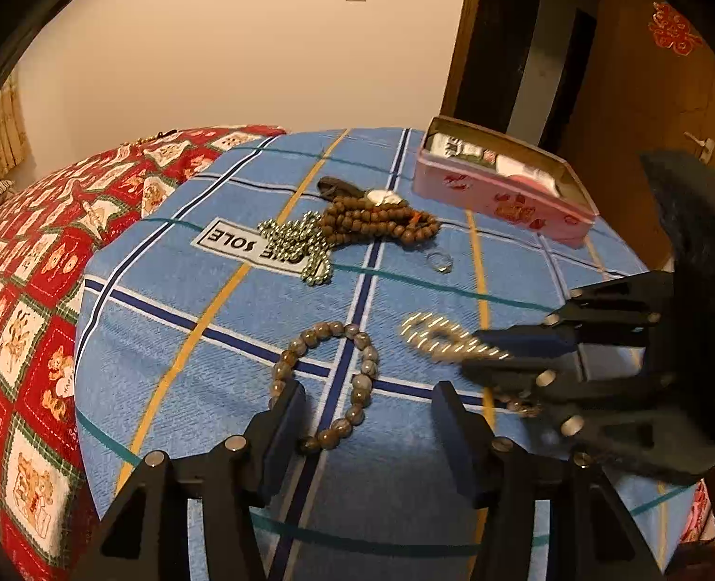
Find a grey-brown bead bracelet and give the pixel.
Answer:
(327, 379)

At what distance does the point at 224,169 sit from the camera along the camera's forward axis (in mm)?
253

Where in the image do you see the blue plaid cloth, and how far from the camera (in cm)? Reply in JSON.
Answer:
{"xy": [186, 299], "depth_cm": 14.7}

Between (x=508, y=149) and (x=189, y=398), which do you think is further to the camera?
(x=508, y=149)

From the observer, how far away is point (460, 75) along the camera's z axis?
95.9 centimetres

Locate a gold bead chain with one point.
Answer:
[299, 243]

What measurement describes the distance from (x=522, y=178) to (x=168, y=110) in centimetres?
165.2

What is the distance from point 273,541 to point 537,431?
0.450 ft

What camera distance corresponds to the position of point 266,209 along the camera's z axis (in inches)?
8.76

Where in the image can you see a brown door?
(646, 83)

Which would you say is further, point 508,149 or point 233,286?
point 508,149

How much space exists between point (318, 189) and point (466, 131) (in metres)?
0.238

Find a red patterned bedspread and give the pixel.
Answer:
(31,252)

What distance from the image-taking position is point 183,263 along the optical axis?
0.536 feet

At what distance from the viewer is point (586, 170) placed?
103.3 cm

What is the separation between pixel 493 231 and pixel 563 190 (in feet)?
0.607

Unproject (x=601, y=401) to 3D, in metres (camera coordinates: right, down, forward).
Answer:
(0.095, 0.041, 0.076)

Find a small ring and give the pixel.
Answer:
[439,262]

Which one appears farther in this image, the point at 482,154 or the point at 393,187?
the point at 482,154

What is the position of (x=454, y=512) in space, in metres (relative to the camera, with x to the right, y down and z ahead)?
(0.041, 0.093, 0.091)

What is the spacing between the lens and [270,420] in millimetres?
84

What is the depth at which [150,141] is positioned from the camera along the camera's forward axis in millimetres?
425

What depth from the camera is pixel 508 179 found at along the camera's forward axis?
0.736 feet
